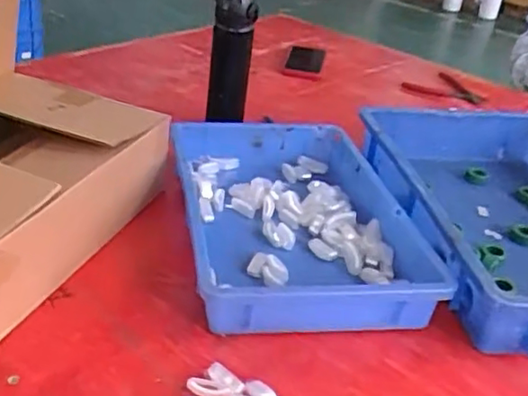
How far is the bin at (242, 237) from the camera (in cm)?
73.5
